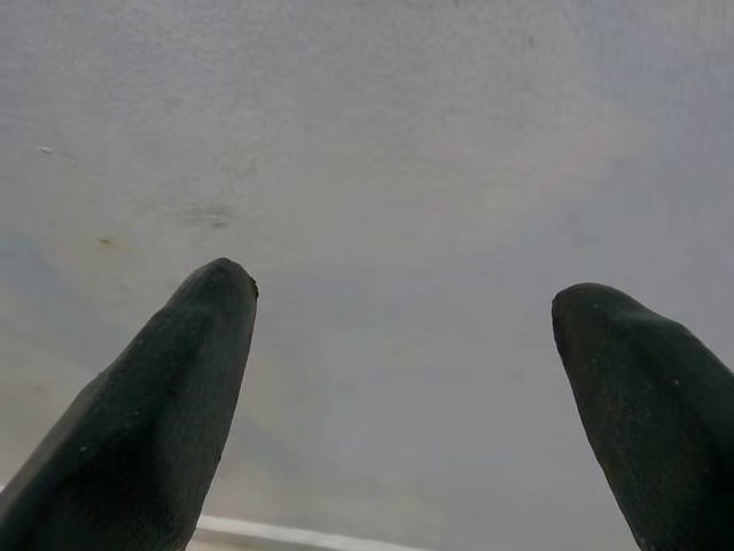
Input: Q: distance between the spot at pixel <114, 124> and the spot at pixel <154, 535> in centimetres? Round it.
Output: around 22 centimetres
Input: How far does the spot at pixel <593, 375> lie from the point of view of this shot in centimetres? Round it.
Output: around 8 centimetres
Input: Is the spot at pixel <86, 295> nearer the camera than the spot at pixel <154, 535>, or is it the reverse?
Output: the spot at pixel <154, 535>
